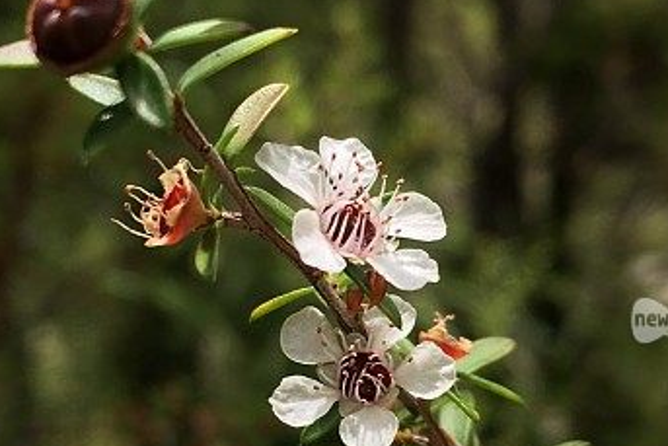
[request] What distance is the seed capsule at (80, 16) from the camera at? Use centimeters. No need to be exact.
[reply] 10 centimeters.
